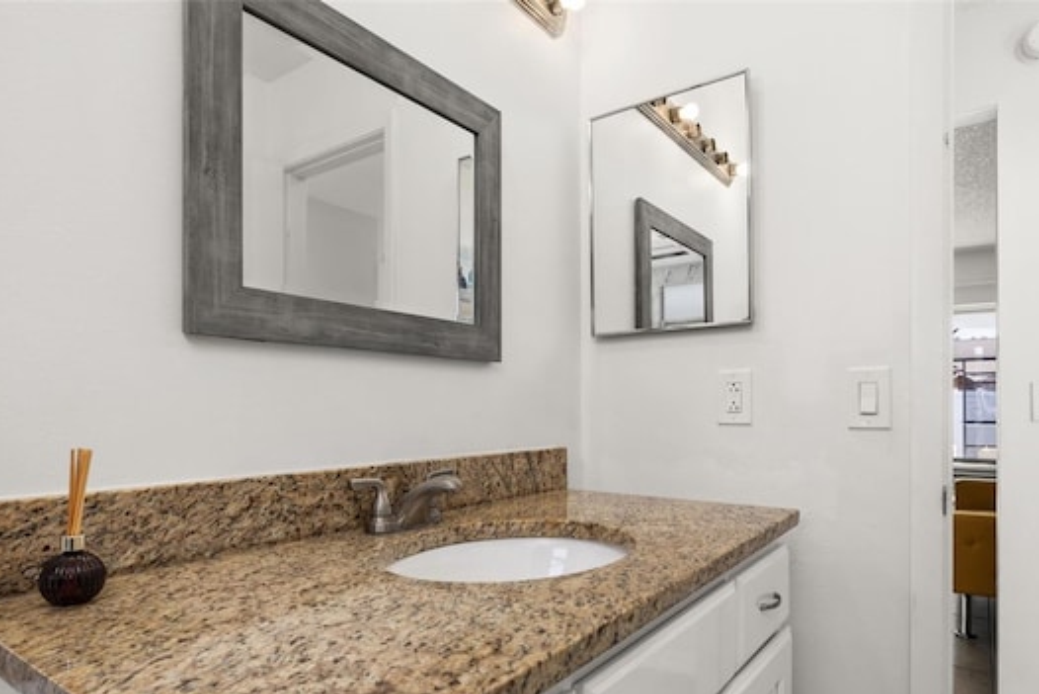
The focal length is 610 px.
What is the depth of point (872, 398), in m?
1.266
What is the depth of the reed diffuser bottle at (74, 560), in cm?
64.3
